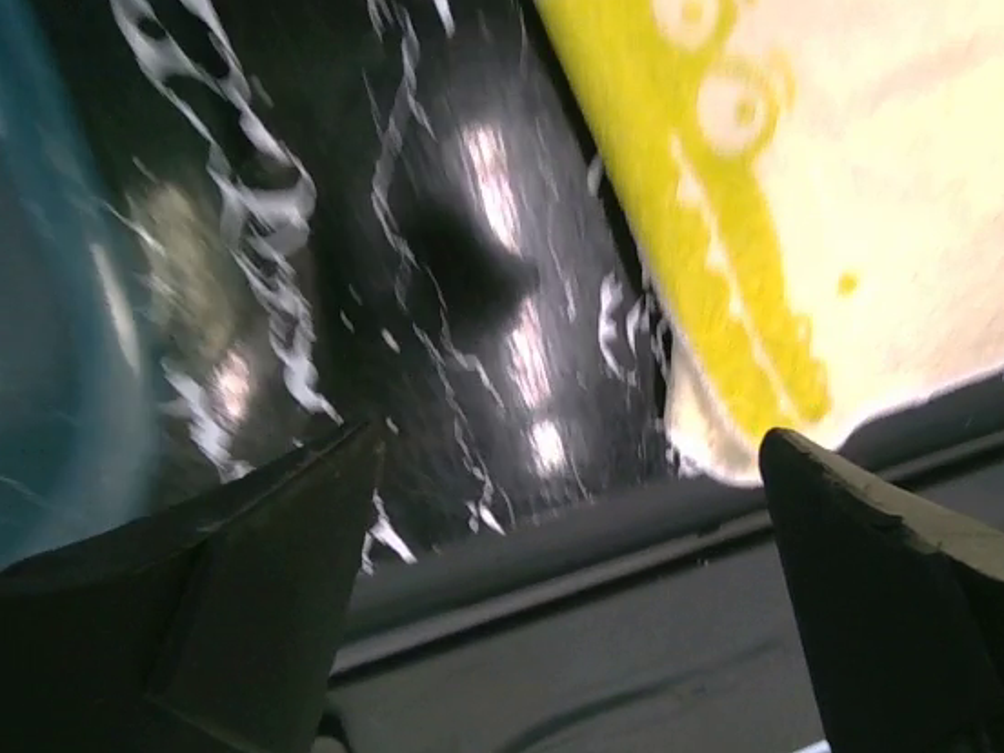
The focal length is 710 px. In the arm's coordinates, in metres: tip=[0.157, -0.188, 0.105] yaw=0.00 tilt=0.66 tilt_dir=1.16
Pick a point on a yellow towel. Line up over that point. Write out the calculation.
Yellow towel: pixel (873, 126)
Spot straight below the gripper: (484, 335)
Offset right in the picture ≈ 0.146 m
Offset up in the picture ≈ 0.073 m
Picture right, in the arm's axes = (cos(yaw), sin(yaw)) = (cos(0.00), sin(0.00)) = (1.000, 0.000)
Picture up, in the arm's axes = (-sin(yaw), cos(yaw)) = (0.000, 1.000)
Move = offset right × picture right + offset up × picture up = 0.146 × (1.000, 0.000) + 0.073 × (0.000, 1.000) = (0.146, 0.073) m
Target = tip + move = (0.157, -0.188) + (0.146, 0.073) = (0.303, -0.115) m
Distance to move = √(0.146² + 0.073²) = 0.163 m
Lined up before moving (within 0.02 m)? 0.163 ≥ 0.02, so no
